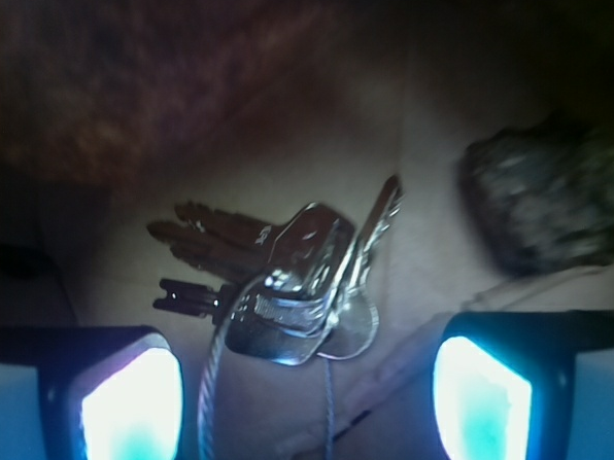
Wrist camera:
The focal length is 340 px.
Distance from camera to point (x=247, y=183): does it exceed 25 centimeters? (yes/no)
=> no
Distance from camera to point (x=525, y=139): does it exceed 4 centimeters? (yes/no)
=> yes
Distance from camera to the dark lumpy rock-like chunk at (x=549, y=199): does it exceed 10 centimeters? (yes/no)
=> no
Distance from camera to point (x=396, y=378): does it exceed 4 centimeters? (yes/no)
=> yes
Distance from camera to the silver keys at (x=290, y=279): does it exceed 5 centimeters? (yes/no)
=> yes
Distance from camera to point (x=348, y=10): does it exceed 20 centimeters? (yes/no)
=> no
